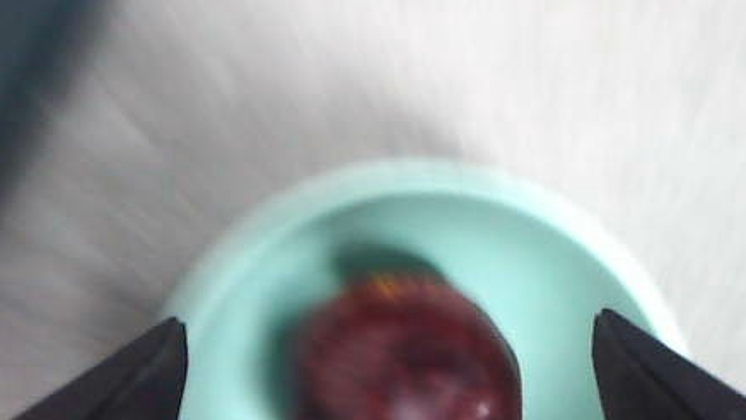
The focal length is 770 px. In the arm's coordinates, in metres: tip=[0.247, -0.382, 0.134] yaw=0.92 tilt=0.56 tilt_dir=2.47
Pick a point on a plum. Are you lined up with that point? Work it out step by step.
Plum: at (407, 410)
Spot straight below the gripper: (397, 327)
Offset right in the picture ≈ 0.001 m
Offset up in the picture ≈ -0.017 m
Picture right, in the arm's axes = (cos(yaw), sin(yaw)) = (cos(0.92), sin(0.92)) = (0.606, 0.796)
Picture up, in the arm's axes = (-sin(yaw), cos(yaw)) = (-0.796, 0.606)
Move = offset right × picture right + offset up × picture up = 0.001 × (0.606, 0.796) + (-0.017) × (-0.796, 0.606) = (0.014, -0.010) m
New position = tip + move = (0.247, -0.382) + (0.014, -0.010) = (0.261, -0.392) m
Length of the move = √(0.014² + (-0.010)²) = 0.017 m
Lined up (within 0.02 m)? 0.017 < 0.02, so yes
